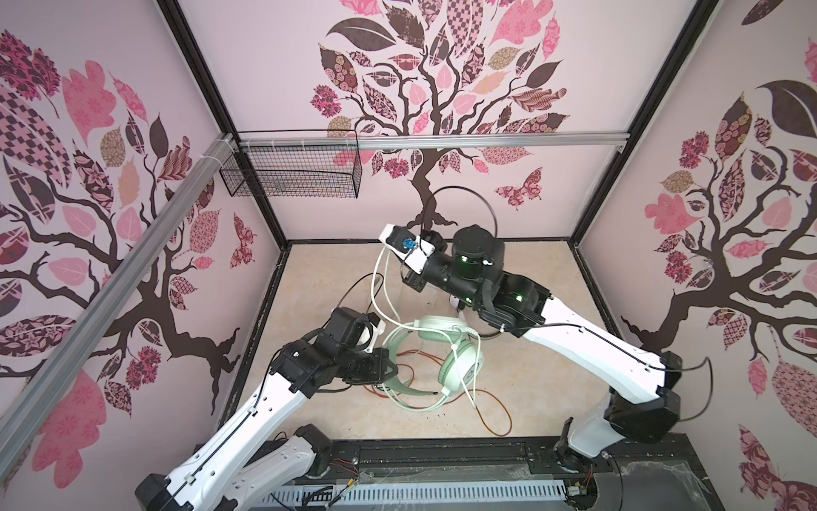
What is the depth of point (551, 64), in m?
0.80
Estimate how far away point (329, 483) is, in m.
0.73
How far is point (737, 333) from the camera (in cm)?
65.6
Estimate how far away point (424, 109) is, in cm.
88.7
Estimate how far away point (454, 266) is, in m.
0.45
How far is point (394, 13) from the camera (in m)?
0.71
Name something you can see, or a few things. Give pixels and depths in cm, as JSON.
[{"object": "black wire basket", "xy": [287, 164], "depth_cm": 96.2}, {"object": "white slotted cable duct", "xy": [414, 492], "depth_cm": 71.8}]
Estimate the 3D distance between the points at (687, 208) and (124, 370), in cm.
129.8
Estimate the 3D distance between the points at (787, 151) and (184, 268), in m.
1.28
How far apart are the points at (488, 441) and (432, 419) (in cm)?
15.1
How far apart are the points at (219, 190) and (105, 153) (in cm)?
29.4
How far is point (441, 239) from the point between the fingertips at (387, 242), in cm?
10.9
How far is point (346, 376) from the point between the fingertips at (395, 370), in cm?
15.4
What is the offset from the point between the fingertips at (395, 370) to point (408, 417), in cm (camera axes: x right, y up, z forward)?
2.7, -16.2, 11.6
